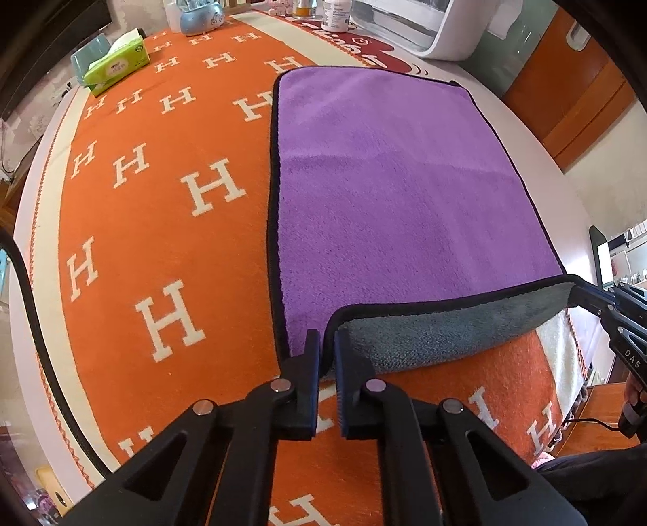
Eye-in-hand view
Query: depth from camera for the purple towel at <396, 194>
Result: About 18.2 cm.
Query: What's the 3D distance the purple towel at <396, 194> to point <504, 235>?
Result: About 11.5 cm.
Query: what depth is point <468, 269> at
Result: About 17.1 cm.
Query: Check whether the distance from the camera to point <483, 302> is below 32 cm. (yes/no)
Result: Yes.
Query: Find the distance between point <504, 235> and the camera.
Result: About 18.6 cm.
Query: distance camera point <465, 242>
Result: About 17.7 cm.
